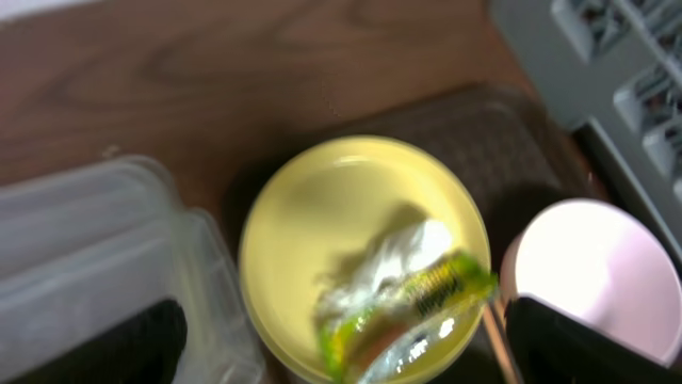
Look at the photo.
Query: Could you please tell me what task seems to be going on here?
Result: Possibly clearing away a wrapper
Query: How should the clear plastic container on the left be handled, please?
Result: Grip its rim gently, without squeezing hard
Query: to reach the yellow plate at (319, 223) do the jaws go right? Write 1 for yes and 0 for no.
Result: 0
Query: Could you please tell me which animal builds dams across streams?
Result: The beaver
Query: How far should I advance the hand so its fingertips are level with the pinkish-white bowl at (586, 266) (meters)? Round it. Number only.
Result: 0.15
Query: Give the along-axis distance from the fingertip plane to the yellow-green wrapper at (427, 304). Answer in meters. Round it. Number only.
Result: 0.12
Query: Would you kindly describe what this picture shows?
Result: A blurry view from above shows a yellow dish with a shiny, crumpled yellow-green wrapper, next to a pale pink cup or bowl, a clear plastic container and a grey rack on a dark wooden surface.
